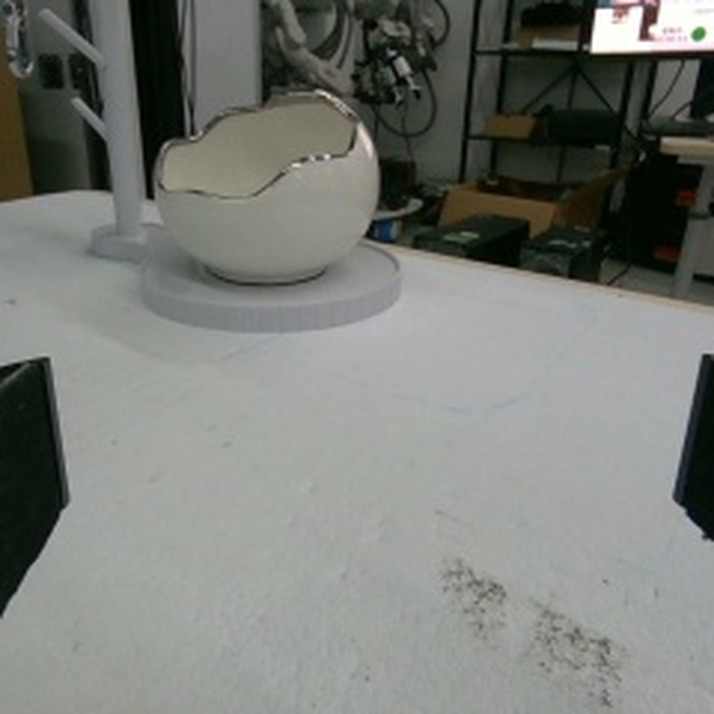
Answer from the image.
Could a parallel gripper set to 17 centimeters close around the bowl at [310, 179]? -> Yes
